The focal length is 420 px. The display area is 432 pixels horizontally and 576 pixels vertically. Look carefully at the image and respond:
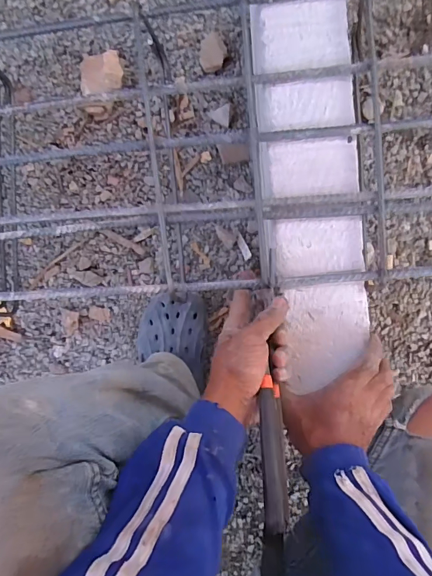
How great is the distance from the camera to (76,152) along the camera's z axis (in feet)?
2.319

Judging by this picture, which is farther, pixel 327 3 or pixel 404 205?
pixel 404 205

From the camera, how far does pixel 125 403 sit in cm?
44.7

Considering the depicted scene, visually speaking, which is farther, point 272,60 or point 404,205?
point 404,205

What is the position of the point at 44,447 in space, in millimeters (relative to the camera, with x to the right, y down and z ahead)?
(-112, 104, 272)

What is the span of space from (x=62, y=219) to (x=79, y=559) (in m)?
0.557

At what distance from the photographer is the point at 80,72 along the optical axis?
69.2 cm

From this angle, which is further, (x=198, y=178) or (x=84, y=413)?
(x=198, y=178)

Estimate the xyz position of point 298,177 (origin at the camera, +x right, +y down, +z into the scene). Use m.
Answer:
(0.092, -0.124, 0.466)

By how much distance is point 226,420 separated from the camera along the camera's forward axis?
0.361 m

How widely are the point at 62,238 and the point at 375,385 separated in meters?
0.545

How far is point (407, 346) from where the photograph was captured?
0.656 m

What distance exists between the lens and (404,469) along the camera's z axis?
432 mm

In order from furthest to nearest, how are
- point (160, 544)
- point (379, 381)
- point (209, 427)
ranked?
point (379, 381) → point (209, 427) → point (160, 544)

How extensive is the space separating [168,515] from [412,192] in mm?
587

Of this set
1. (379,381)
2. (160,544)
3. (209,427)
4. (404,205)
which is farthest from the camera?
(404,205)

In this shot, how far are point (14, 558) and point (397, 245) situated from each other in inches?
24.57

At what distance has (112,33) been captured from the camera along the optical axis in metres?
0.704

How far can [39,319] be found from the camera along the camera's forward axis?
709 millimetres

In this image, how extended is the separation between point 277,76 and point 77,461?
434 millimetres

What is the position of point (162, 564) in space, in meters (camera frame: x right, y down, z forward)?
(-0.036, 0.186, 0.280)

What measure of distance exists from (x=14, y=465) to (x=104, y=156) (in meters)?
0.565

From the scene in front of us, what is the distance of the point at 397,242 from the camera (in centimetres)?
65.7
